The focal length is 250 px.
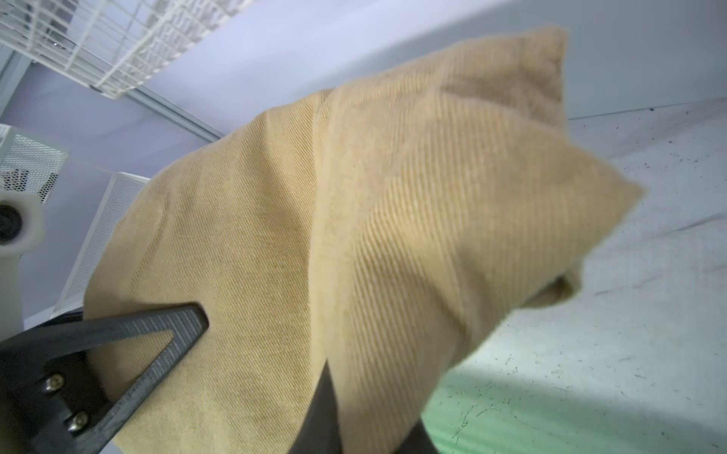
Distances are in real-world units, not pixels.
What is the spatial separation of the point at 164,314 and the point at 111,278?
0.046 m

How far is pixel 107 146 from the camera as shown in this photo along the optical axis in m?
0.518

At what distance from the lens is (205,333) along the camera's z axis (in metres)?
0.143

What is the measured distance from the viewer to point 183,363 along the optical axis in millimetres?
143

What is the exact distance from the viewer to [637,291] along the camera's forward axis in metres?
0.229

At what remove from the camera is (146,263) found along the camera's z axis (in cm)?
15.1

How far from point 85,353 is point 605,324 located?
1.283 feet

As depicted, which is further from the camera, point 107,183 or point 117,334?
point 107,183

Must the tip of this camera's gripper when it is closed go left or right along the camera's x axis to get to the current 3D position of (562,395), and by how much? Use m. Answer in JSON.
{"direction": "right", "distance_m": 0.190}

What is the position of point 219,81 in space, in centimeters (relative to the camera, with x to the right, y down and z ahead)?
(-24.9, -23.8, 45.3)

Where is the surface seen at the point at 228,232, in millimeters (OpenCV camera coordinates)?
(-82, 5, 160)

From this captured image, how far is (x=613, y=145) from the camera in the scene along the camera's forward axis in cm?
26.6

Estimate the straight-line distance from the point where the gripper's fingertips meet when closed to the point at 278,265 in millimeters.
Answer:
80

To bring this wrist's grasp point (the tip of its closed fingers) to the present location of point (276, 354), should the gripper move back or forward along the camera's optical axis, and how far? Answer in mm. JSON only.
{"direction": "forward", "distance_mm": 45}

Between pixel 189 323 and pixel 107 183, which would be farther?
pixel 107 183

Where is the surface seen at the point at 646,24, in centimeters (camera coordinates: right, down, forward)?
(23.2, -15.1, 20.4)

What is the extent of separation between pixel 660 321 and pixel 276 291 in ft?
1.037

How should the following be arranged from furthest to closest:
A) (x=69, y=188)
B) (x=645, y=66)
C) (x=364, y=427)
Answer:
(x=69, y=188), (x=645, y=66), (x=364, y=427)

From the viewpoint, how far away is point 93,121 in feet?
1.649

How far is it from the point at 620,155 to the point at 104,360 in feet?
1.474

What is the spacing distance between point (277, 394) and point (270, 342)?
2.5cm

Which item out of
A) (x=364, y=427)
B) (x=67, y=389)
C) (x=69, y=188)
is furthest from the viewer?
(x=69, y=188)

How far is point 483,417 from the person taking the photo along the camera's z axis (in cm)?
26.6

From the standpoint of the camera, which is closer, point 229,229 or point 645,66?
point 229,229

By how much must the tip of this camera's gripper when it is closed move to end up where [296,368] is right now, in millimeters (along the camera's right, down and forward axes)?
(-35, 22, 42)

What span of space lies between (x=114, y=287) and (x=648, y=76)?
1.512ft

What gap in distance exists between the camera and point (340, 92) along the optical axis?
132 millimetres
